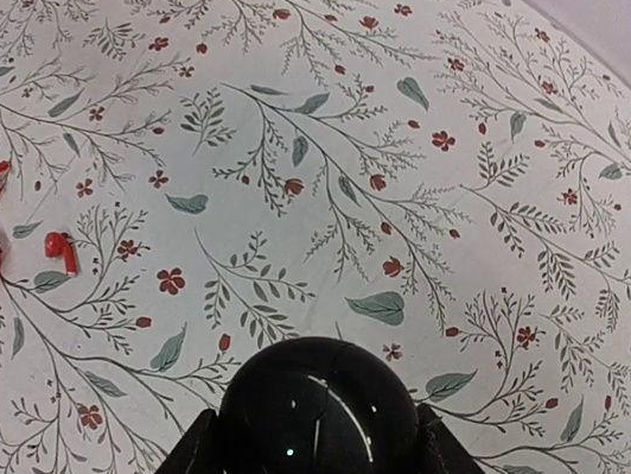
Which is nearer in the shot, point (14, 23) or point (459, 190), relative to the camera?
point (459, 190)

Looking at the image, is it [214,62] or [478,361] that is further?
[214,62]

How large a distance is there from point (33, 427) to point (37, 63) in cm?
29.6

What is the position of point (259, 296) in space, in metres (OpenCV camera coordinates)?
(-0.032, 0.033, 0.224)

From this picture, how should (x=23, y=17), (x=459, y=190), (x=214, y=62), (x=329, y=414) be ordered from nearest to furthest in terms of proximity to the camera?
(x=329, y=414), (x=459, y=190), (x=214, y=62), (x=23, y=17)

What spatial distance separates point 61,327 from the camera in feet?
0.69

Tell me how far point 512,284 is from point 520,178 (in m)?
0.08

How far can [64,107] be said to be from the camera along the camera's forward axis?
26.3 cm

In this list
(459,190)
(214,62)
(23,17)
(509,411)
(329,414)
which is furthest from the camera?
(23,17)

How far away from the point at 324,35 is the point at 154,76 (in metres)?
0.14

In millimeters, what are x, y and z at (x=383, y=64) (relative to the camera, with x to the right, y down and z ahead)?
(53, -131, 288)

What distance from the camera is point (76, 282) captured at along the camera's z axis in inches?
8.64

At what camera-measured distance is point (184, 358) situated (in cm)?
21.0

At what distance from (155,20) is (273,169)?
0.19m

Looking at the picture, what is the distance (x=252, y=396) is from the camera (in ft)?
0.27

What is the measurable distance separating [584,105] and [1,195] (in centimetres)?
48.3

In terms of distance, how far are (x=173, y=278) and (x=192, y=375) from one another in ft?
0.19

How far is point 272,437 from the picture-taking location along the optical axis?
0.08 meters

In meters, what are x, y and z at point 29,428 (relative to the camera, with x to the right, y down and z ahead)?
(-0.174, 0.119, 0.186)

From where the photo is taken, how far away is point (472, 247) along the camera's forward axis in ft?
0.79

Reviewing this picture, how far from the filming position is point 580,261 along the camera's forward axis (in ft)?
0.79

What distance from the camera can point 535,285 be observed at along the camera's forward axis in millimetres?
234

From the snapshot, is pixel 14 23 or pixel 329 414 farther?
pixel 14 23
